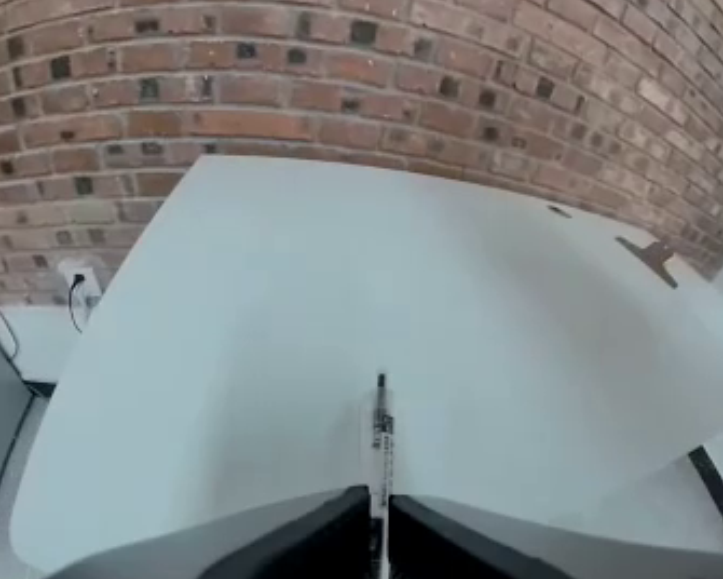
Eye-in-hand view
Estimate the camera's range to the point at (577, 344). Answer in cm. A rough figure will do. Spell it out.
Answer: Thirty centimetres
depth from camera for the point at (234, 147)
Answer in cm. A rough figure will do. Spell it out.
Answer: Fifty-nine centimetres
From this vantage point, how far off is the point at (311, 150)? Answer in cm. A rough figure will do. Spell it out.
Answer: Sixty-one centimetres
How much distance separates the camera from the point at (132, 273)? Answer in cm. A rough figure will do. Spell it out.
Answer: Twenty-six centimetres
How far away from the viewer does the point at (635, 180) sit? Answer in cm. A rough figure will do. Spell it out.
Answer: Seventy-three centimetres
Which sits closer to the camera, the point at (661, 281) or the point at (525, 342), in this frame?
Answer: The point at (525, 342)
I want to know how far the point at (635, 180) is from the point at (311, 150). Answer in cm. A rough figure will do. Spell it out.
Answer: Eighty-five centimetres
